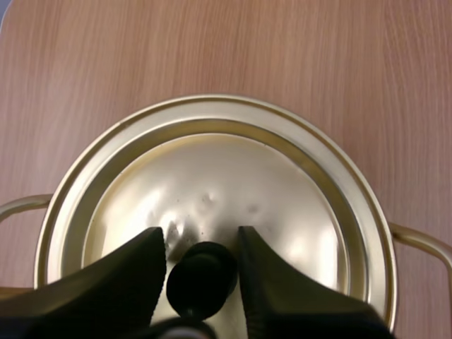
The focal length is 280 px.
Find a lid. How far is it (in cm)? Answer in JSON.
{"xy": [195, 143], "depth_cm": 14.6}
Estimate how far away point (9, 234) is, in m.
0.22
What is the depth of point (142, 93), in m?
0.22
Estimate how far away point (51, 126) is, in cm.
22.9
